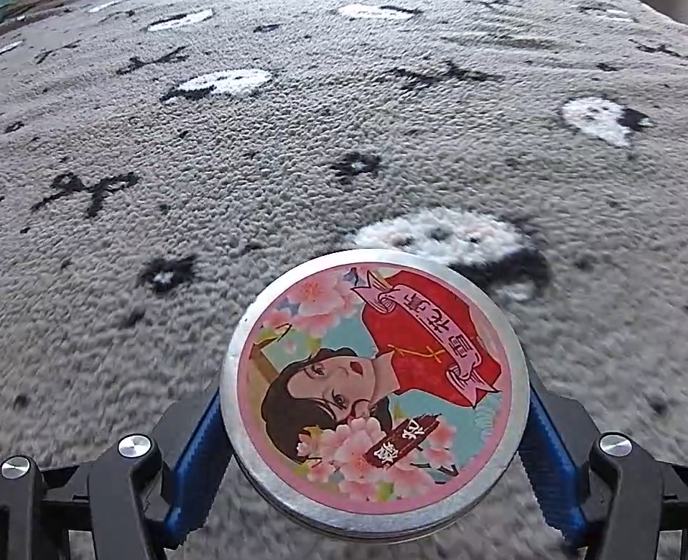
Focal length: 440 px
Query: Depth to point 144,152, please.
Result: approx. 27.3 centimeters
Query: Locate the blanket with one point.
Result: 305,127
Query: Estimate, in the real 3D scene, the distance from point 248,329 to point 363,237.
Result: approx. 11.6 centimeters
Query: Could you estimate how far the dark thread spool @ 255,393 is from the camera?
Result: I can't see the dark thread spool here.
